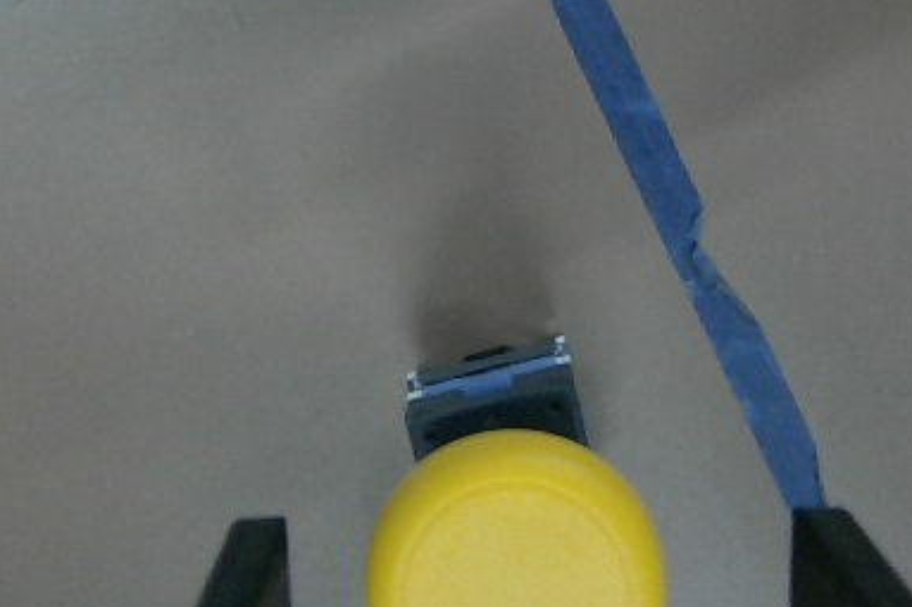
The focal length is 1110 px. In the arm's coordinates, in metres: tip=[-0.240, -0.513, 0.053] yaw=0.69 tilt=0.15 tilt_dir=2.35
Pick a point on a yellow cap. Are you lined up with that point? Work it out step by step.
Yellow cap: at (515, 579)
Spot straight below the gripper: (536, 562)
Gap right in the picture: about -0.003 m
Gap up in the picture: about -0.002 m
Picture right, in the arm's axes = (cos(yaw), sin(yaw)) = (cos(0.69), sin(0.69)) = (0.771, 0.637)
Picture up, in the arm's axes = (-sin(yaw), cos(yaw)) = (-0.637, 0.771)
Move = gap right * picture right + gap up * picture up = -0.003 * (0.771, 0.637) + (-0.002) * (-0.637, 0.771) = (-0.001, -0.003) m
New position = tip + move = (-0.240, -0.513) + (-0.001, -0.003) = (-0.241, -0.516) m
Length of the move = sqrt((-0.001)^2 + (-0.003)^2) = 0.003 m
Lined up (within 0.02 m)? 0.003 < 0.02, so yes
